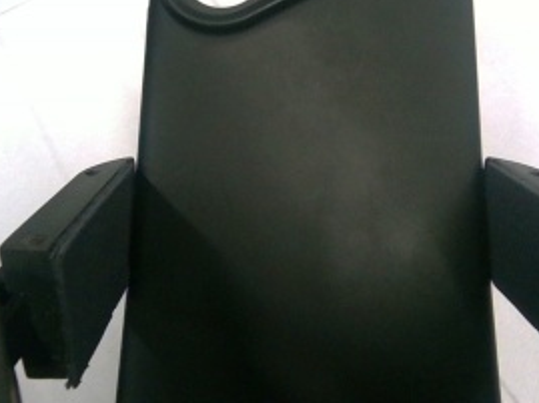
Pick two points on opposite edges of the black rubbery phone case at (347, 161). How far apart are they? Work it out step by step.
Actual size: about 6.8 cm
Opposite edges: (139, 161), (479, 161)
Size in pixels = 479 - 139 = 340 px
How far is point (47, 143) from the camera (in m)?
0.179
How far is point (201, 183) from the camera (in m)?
0.083
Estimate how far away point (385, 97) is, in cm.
8.8
